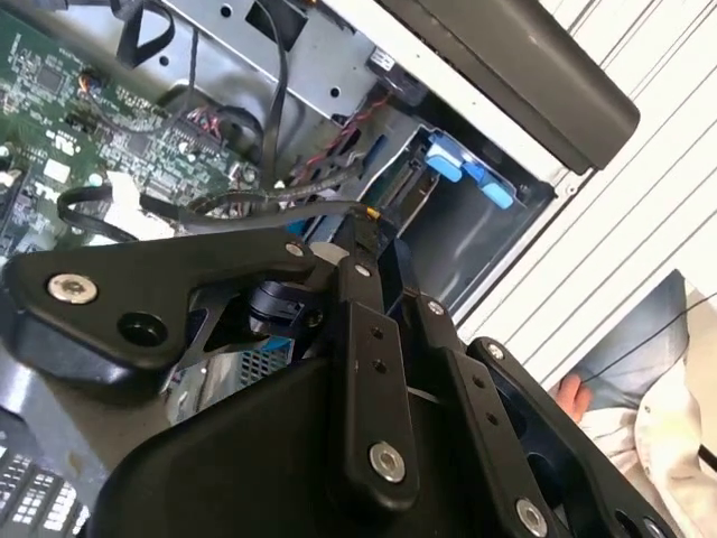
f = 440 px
1. What's the camera depth reading for the spot at (681, 485)? Tell me briefly.
The depth is 71.3 cm.
2. What's the range from the camera to the spot at (612, 71)? Tell me briefly.
34.0 cm, roughly.
3. In this picture, how far from the camera is the spot at (549, 33)? Tell me briefly.
16.3 cm.
4. dist the spot at (77, 142) to the spot at (417, 232)? Tell me briefly.
I'd say 23.0 cm.
5. How far off is the spot at (346, 103) from whoever took this picture? Tell me briefly.
Its depth is about 22.7 cm.
6. How much distance separates the camera from the spot at (312, 31)? Tell me briefly.
21.0 cm, roughly.
7. Now find how far the spot at (549, 33) is from the spot at (612, 71). Tell me briefly.
It comes to 22.6 cm.
